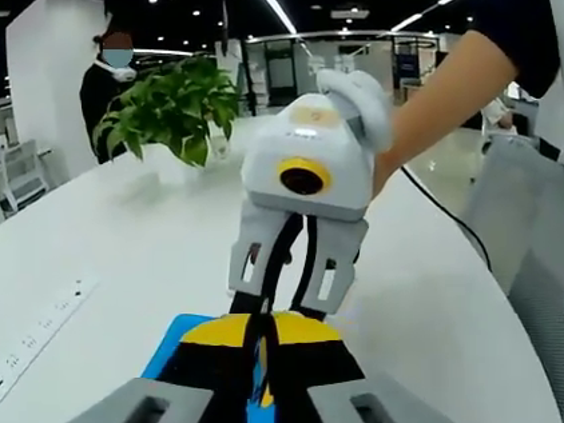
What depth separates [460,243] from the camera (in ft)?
1.25

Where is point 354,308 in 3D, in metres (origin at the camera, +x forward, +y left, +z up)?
(0.305, -0.085, -0.113)

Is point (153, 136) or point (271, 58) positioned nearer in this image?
point (153, 136)

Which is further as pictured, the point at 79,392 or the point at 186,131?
the point at 186,131

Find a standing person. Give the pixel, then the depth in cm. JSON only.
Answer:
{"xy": [107, 64], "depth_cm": 118.5}

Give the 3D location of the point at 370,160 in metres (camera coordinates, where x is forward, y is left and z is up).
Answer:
(0.159, -0.053, 0.029)

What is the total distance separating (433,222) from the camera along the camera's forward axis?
0.45m

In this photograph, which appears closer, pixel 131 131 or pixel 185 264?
pixel 185 264

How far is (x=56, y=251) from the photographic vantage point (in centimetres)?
42.9

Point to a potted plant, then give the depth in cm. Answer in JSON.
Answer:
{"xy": [175, 112], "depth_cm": 58.4}

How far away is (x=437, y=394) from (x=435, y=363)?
0.04 meters

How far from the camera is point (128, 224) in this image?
525mm

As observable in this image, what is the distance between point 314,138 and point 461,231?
1.341 feet

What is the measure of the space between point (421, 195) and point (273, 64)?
5389mm

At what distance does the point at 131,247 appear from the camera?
1.464 feet

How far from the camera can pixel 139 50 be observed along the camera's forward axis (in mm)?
3872

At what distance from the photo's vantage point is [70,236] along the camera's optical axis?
48.1 cm

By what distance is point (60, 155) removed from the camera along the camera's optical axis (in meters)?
2.21

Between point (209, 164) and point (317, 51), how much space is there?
523.1 centimetres
